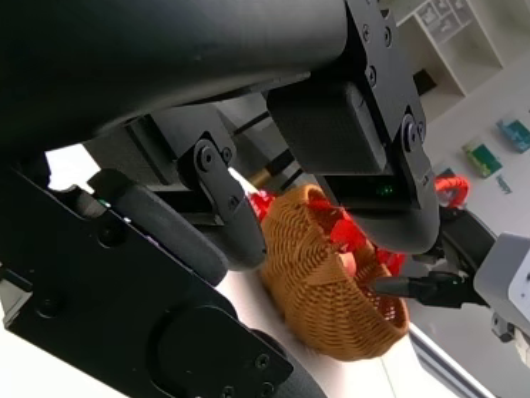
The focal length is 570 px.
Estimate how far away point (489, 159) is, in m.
3.62
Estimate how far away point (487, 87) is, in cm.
396.8
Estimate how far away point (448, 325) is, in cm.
315.3
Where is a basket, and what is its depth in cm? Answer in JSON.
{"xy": [328, 307], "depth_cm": 49.4}
